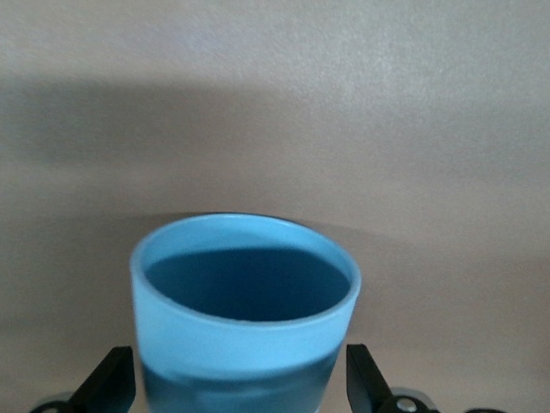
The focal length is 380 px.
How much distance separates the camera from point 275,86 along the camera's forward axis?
157 millimetres

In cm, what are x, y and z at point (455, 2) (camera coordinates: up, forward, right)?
(8.1, 15.4, 7.1)

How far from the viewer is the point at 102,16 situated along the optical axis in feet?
0.473

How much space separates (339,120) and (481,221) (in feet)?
0.280

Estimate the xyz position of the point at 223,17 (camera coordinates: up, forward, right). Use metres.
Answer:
(0.073, 0.148, -0.020)

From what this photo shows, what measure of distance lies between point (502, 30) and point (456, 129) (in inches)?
1.65

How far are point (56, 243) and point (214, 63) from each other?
0.346 ft

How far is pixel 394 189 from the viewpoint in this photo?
0.572ft

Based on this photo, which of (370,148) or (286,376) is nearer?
(286,376)

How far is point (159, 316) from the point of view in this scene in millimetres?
116

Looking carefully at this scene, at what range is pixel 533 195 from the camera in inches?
7.13

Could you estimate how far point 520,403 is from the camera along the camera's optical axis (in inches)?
8.62

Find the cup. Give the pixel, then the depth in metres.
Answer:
(243, 344), 0.111 metres

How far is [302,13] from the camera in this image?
0.492 ft

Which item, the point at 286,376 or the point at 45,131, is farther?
the point at 45,131

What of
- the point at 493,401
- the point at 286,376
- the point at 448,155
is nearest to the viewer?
the point at 286,376

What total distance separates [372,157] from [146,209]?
102 mm

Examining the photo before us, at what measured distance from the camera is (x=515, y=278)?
19.4 centimetres
